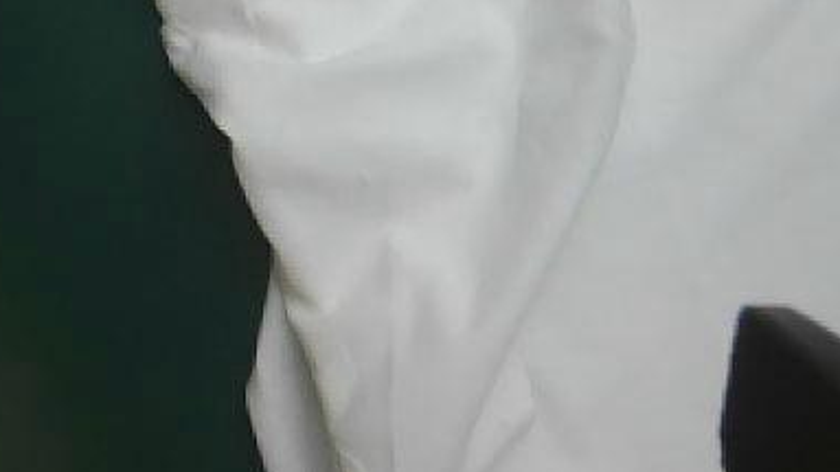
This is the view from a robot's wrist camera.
### How much farther forward along the gripper's pointing direction is the T-shirt at pixel (x=652, y=31) than the fingertips (inches)? Reply in plain English.
About 8.9 inches, forward only.

### teleop check: sideways distance from claw to the T-shirt at pixel (x=652, y=31) (inches)? Reply in plain English.
From here, 3.8 inches to the right.

